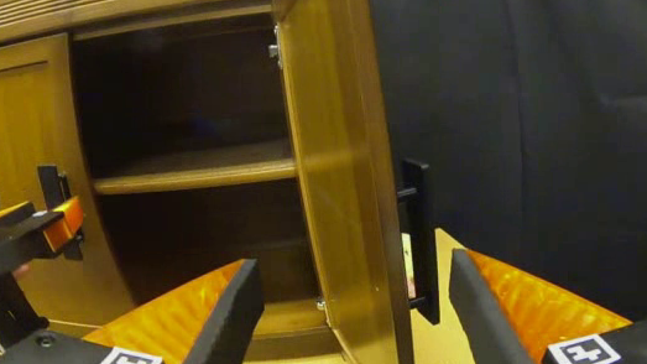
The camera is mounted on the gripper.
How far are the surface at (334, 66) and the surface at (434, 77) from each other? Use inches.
20 inches

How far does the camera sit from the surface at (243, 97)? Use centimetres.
46 centimetres

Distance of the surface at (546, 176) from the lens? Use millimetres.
618 millimetres

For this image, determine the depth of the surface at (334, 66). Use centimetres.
14 centimetres

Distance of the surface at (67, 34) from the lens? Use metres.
0.24 metres

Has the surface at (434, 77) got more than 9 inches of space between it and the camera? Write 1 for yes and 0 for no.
1

